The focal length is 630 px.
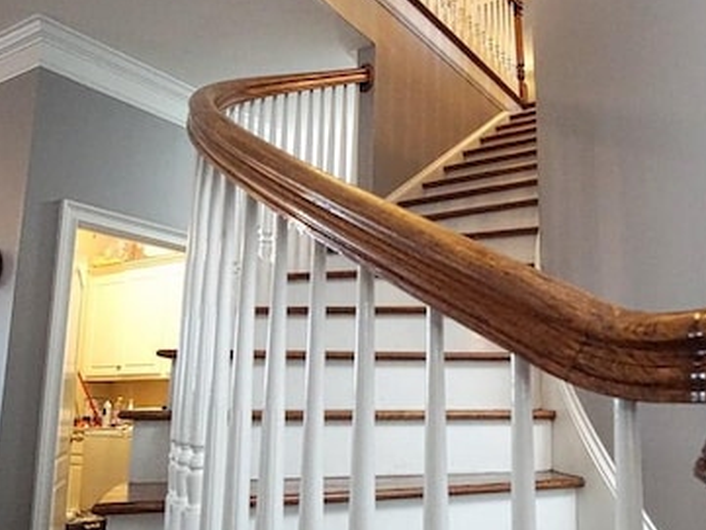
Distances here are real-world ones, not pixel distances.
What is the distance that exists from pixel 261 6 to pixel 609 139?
2026 millimetres

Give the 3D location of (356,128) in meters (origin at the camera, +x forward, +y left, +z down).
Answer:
(3.64, -0.04, -0.77)

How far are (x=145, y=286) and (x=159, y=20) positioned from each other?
3.14 meters

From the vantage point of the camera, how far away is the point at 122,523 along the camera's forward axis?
4.51ft

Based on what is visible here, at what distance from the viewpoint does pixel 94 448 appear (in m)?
5.42

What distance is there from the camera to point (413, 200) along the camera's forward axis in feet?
11.7

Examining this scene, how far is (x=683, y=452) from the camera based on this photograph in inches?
56.3

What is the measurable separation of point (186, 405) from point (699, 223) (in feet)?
4.14

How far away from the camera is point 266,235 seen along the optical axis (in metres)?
2.24

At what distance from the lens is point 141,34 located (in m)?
3.43

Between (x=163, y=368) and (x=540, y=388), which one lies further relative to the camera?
(x=163, y=368)

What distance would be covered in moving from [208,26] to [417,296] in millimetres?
3014

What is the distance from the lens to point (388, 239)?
732 mm

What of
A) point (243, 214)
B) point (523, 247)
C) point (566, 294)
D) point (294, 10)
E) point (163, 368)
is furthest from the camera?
point (163, 368)

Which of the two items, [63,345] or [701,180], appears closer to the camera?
[701,180]

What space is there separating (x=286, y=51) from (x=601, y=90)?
219 cm

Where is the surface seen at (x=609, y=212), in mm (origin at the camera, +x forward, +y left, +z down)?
(1738, -735, -153)

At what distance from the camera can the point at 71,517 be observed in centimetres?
517

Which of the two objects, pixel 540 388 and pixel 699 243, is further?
pixel 540 388

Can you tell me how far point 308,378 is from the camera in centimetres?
83

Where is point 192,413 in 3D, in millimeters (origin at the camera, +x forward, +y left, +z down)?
(1151, 273, 260)

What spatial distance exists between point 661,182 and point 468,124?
3.03m

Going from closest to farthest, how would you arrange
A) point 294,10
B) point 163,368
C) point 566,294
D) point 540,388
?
1. point 566,294
2. point 540,388
3. point 294,10
4. point 163,368
